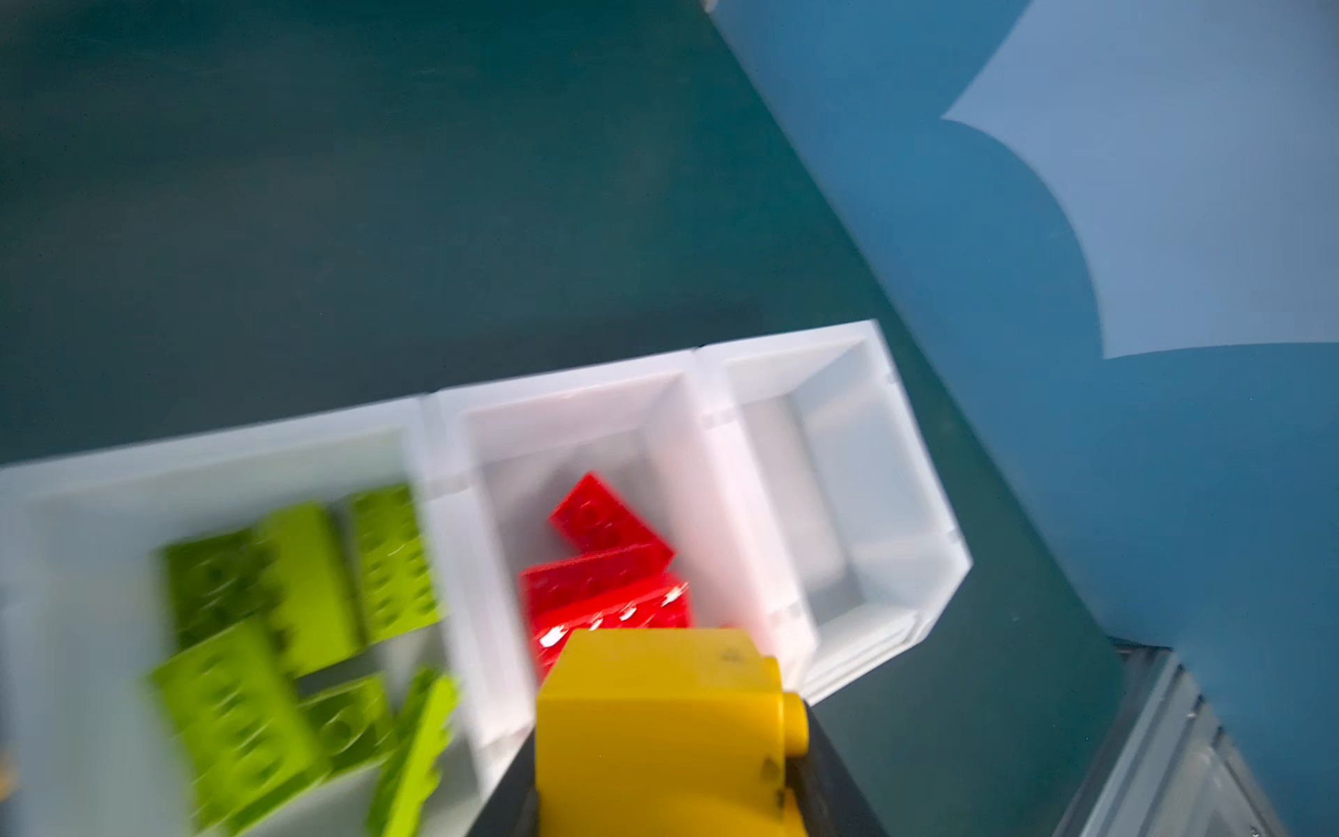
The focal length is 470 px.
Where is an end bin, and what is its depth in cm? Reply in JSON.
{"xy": [835, 493], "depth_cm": 31.4}
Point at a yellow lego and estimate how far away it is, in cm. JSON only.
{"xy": [667, 730], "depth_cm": 7.5}
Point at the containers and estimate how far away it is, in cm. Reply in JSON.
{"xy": [566, 388], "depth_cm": 20.3}
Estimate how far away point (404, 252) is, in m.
0.27
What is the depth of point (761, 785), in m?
0.07
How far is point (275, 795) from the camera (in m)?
0.17
